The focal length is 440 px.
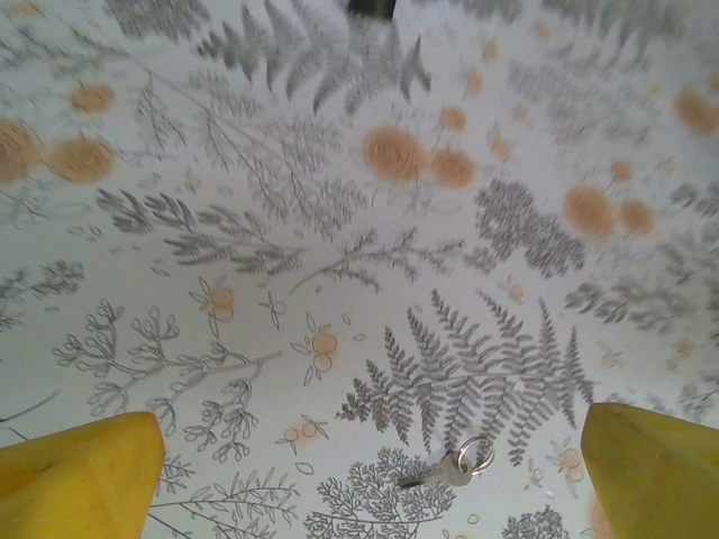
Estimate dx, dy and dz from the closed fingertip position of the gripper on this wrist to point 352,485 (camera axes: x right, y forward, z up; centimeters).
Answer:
(-0.7, 12.0, -7.1)

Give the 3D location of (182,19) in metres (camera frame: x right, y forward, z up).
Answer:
(-0.114, 0.272, 0.157)

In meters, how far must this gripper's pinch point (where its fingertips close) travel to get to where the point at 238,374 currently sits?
0.14

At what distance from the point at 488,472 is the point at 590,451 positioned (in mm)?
158

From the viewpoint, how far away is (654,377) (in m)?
0.28

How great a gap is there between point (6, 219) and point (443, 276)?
22.9 centimetres

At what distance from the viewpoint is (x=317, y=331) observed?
0.23 metres

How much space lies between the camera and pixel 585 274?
290 millimetres

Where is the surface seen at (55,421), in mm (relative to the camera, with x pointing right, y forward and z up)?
(-135, 190, -67)

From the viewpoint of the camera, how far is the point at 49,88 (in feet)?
0.78

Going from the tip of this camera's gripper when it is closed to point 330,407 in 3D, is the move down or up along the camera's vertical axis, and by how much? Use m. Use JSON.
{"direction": "down", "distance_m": 0.035}

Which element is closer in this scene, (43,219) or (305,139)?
(43,219)

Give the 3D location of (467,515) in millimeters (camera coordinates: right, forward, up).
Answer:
(54, 223, -126)

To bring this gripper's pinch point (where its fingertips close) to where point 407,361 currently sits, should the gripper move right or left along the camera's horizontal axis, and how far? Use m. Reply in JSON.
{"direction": "right", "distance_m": 0.022}

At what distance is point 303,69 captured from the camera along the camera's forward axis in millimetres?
284

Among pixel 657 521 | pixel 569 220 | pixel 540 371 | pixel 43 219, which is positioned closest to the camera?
pixel 657 521

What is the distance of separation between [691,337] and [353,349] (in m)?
0.24

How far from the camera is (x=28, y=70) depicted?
0.24 meters

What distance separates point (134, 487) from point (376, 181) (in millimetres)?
217

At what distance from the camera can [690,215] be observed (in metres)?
0.34

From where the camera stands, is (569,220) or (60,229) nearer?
(60,229)

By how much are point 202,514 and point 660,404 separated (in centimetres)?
27.2

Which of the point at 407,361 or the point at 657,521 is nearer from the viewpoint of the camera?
the point at 657,521

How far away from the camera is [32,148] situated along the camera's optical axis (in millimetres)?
224

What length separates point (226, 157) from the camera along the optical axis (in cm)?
25.0

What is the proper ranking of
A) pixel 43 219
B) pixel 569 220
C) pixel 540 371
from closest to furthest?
pixel 43 219 < pixel 540 371 < pixel 569 220
